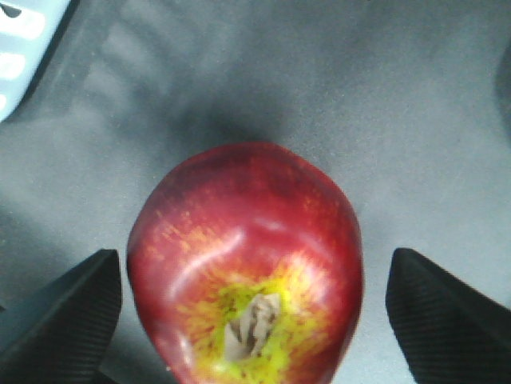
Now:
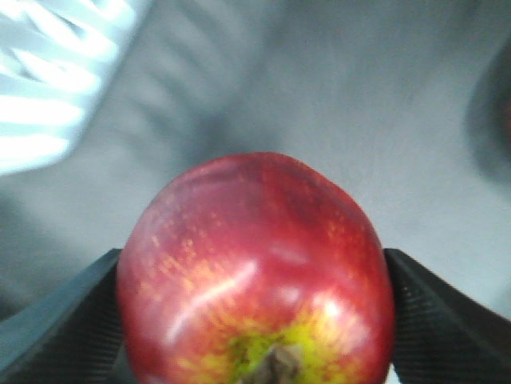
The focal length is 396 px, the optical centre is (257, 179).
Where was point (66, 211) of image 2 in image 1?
[18, 182]
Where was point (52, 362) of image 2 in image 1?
on the gripper
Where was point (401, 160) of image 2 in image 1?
[421, 123]
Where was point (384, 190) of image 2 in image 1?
[399, 160]
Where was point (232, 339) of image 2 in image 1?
moved
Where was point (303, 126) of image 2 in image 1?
[302, 80]
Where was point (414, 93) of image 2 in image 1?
[442, 39]
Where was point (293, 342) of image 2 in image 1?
moved
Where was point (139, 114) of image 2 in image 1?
[100, 63]
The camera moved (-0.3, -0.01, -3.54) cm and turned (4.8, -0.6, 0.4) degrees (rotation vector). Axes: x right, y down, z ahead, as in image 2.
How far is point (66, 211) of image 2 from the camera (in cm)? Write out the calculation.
In image 1: (18, 182)
Lens distortion: small
Corrected for the turn = (18, 182) rotated by (-4.8, 0.6, -0.4) degrees = (23, 217)
Parallax in x = 23 - 66 = -43 px
Pixels from centre = 23 - 257 = -234 px
Depth = (focal length * move right - pixels from centre * move ahead) / parallax = (396 * (-0.3) - (-234) * (-3.54)) / (-43) = (-118.8 - 828.36) / (-43) = -947.16 / (-43) = 22.0 cm
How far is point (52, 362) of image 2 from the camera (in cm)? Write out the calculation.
In image 1: it moves with the camera, so can't triangulate
Estimated depth ~ 6.8 cm
